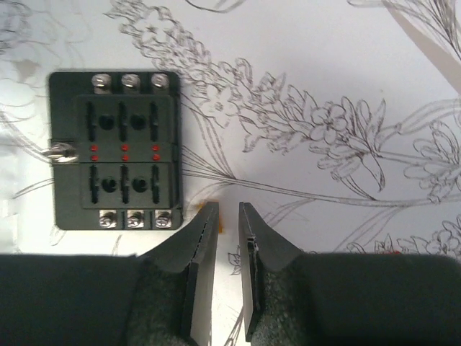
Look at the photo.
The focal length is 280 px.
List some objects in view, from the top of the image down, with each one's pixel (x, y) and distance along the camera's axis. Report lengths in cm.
- black fuse box: [114, 153]; 13.6 cm
- clear plastic object: [9, 160]; 15.5 cm

